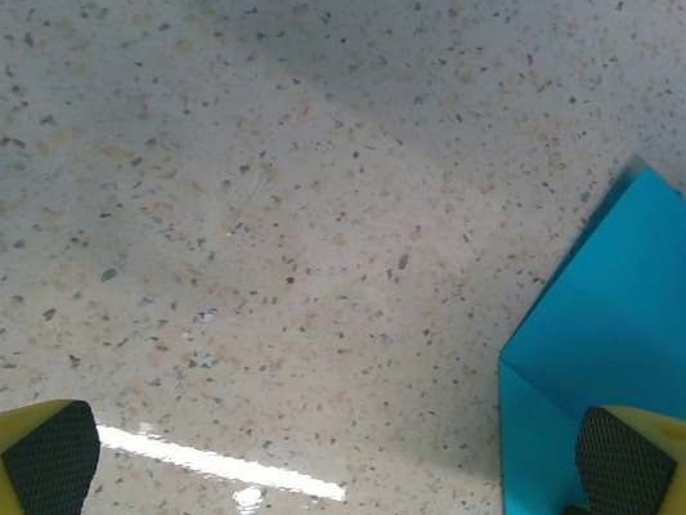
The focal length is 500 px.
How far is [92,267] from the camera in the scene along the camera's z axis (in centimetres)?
13.9

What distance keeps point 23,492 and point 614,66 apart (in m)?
0.23

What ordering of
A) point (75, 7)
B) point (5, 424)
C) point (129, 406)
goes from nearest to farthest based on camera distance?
point (5, 424)
point (75, 7)
point (129, 406)

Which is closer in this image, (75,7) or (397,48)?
(75,7)

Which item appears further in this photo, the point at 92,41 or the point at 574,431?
the point at 574,431

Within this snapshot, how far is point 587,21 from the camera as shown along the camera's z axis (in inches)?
7.34

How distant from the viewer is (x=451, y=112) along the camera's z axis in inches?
6.79

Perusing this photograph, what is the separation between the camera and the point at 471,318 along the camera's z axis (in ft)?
0.64

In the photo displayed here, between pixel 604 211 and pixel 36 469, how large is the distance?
0.21 metres

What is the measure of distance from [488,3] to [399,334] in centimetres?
11.9

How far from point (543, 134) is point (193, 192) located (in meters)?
0.13

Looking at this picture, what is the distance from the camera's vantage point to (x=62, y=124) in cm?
12.9

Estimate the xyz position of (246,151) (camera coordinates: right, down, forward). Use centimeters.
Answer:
(-2.9, -3.2, 14.9)

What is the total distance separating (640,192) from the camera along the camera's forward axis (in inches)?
8.14

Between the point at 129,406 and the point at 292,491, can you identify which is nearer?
the point at 129,406

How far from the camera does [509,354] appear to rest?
20.4 cm

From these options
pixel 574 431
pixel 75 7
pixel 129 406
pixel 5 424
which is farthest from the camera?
pixel 574 431

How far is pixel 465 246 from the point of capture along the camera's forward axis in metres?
0.19

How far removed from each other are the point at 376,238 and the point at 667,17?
0.502 ft

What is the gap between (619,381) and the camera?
225 mm

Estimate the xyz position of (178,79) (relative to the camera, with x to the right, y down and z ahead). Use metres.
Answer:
(-0.046, -0.050, 0.137)

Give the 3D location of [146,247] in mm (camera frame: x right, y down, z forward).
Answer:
(-57, -3, 143)

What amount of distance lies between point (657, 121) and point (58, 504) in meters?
0.24
